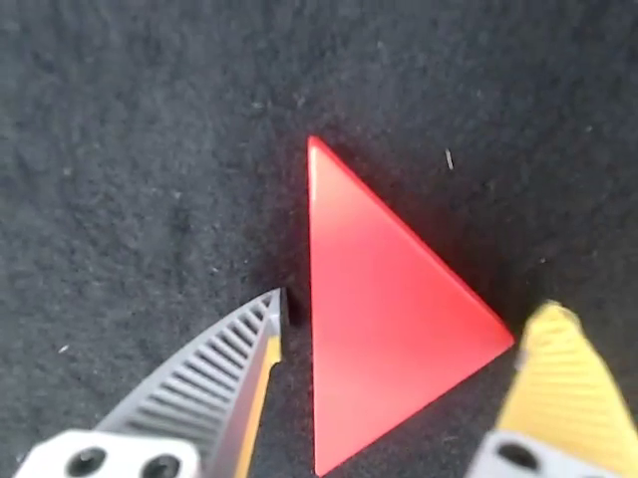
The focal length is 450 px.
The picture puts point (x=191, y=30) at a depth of ninety-four millimetres.
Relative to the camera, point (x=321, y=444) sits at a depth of one hundred thirty-three millimetres.
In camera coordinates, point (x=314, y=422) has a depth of one hundred thirty-one millimetres.
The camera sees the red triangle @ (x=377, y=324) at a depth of one hundred fifteen millimetres.
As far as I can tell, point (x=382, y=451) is one hundred thirty-nine millimetres from the camera.
